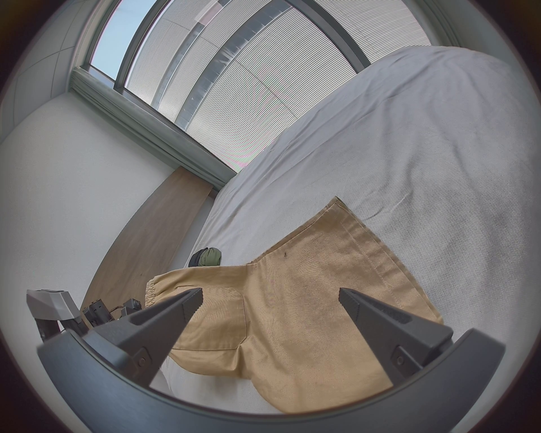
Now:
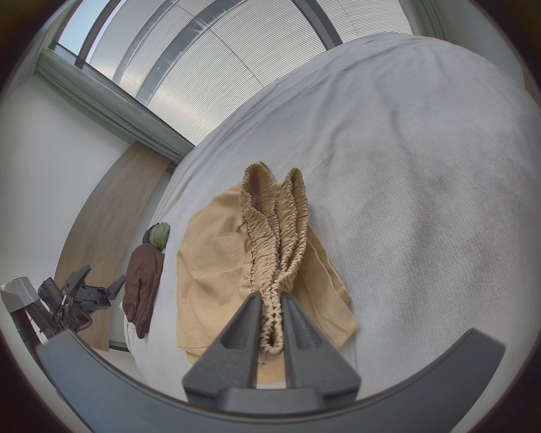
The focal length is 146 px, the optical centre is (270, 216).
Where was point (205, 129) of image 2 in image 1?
[244, 157]
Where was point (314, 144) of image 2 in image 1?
[389, 180]
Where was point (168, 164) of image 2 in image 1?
[210, 189]
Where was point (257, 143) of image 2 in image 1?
[320, 174]
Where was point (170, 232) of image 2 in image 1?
[222, 258]
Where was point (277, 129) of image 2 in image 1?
[340, 161]
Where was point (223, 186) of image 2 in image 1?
[289, 218]
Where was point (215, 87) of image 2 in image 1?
[255, 116]
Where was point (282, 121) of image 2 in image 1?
[343, 152]
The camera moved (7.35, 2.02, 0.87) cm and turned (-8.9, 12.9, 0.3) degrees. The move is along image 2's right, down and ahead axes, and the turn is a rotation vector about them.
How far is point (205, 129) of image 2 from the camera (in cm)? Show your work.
Same point in image 1: (244, 157)
Lens distortion: too large to triangulate
Estimated depth ≈ 107.6 cm
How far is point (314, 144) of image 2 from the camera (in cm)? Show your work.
Same point in image 1: (389, 180)
Lens distortion: too large to triangulate
Estimated depth ≈ 19.8 cm
